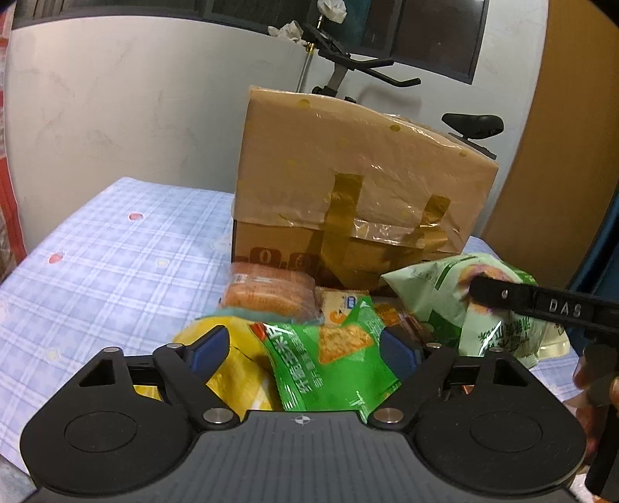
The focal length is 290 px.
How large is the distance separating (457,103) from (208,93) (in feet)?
3.609

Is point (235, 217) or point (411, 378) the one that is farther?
point (235, 217)

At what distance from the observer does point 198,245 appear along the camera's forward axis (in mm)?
392

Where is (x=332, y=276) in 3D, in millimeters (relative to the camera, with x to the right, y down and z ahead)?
(33, 18, 342)

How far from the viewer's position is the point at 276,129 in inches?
9.61

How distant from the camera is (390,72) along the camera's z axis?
1.150m

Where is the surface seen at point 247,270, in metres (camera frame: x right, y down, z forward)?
(-0.059, 0.009, 0.293)

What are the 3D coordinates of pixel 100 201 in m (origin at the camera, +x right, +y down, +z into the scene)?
(-0.393, -0.114, 0.443)

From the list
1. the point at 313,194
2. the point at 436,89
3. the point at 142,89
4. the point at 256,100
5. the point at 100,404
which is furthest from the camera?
the point at 436,89

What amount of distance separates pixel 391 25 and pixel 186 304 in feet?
5.440

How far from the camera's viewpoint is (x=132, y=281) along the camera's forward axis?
30.3cm

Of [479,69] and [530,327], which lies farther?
[479,69]

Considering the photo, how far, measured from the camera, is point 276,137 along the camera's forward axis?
248 mm

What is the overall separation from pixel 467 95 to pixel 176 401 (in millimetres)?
1406

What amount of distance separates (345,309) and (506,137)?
3.932 feet

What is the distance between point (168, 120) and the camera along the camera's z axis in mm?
976

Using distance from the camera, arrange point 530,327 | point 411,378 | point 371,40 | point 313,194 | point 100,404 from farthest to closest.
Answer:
point 371,40, point 313,194, point 530,327, point 411,378, point 100,404

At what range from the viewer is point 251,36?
3.379ft

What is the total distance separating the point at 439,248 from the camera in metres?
0.330

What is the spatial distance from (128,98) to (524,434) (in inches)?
47.39

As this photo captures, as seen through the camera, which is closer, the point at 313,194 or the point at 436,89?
the point at 313,194

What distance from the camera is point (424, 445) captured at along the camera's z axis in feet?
0.154

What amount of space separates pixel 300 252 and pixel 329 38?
4.060 feet
